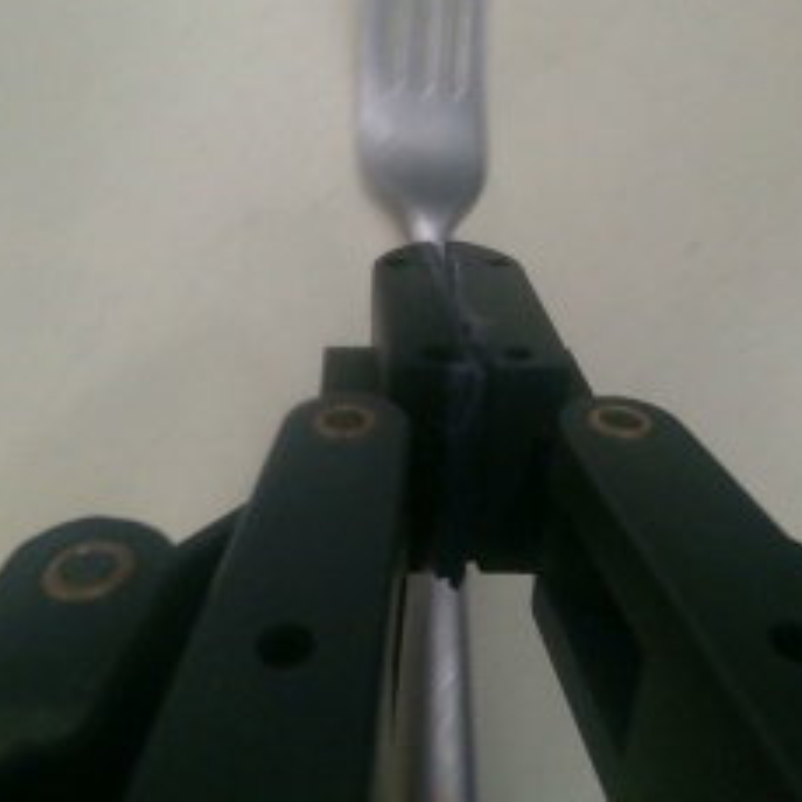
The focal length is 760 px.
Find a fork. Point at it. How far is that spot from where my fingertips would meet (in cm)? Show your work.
Where the fingertips would meet: at (422, 349), depth ≈ 10.8 cm
Fork: at (422, 127), depth ≈ 13.9 cm
Forward = object depth − fingertip depth = 13.9 − 10.8 = 3.1 cm
Right of the fingertips ≈ 0.1 cm
Down from the fingertips ≈ -4.2 cm
Distance = √(forward² + right² + down²) = √(3.1² + 0.1² + (-4.2)²) = 5.2 cm
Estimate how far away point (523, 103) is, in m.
0.14
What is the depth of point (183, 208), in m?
0.13
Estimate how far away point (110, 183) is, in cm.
12.7
